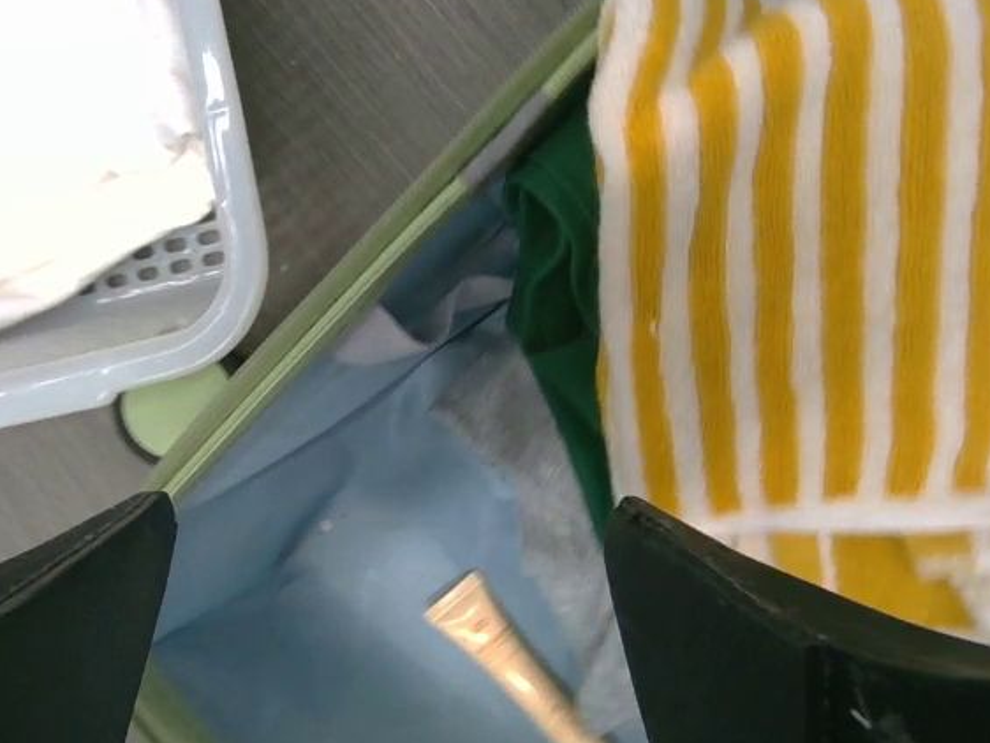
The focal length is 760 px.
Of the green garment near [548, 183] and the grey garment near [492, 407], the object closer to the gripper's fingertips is the green garment.
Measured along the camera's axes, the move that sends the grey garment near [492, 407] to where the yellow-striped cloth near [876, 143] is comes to 3 inches right, 2 inches up and 4 inches back.
